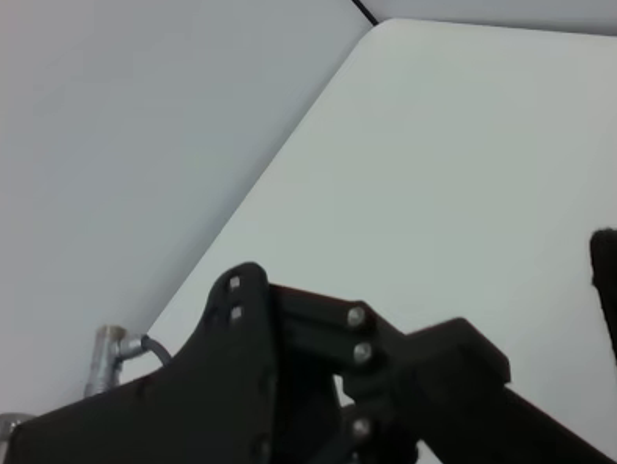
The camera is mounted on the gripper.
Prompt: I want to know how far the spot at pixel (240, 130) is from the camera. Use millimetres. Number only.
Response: 725

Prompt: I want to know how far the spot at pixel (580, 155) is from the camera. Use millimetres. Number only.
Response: 516

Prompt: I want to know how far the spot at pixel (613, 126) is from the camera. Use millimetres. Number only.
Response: 514

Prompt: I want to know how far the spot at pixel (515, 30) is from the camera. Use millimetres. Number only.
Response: 624

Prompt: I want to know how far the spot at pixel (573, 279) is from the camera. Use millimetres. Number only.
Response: 472

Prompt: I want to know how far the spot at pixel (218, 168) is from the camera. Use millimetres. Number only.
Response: 721

